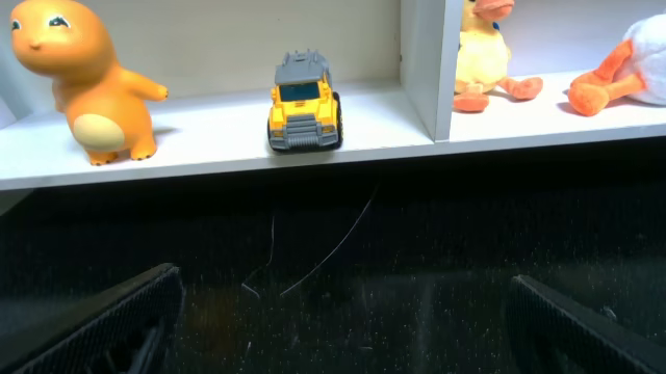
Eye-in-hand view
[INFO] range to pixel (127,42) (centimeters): 43.0
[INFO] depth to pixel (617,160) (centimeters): 40.2
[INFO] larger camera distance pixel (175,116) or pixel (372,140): pixel (175,116)
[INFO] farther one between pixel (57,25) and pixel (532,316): pixel (57,25)
